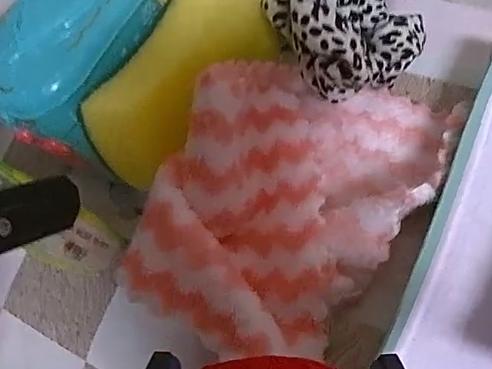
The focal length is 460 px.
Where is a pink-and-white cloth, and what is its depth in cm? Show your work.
Pixel: (263, 221)
Endpoints: (166, 160), (385, 260)
Size in pixels = sqrt((385 - 166)^2 + (260 - 160)^2) = 241 px
True size: about 8.4 cm
Depth = focal length * true size / size in pixels = 460 * 8.4 / 241 = 16.0 cm
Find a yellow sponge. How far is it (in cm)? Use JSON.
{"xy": [179, 71], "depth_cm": 15.6}
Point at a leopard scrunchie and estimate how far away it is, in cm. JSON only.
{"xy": [350, 33], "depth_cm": 15.9}
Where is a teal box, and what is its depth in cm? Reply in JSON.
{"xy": [57, 50], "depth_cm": 15.2}
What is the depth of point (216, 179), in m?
0.151
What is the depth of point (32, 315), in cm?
21.3
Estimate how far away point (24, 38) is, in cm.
15.9
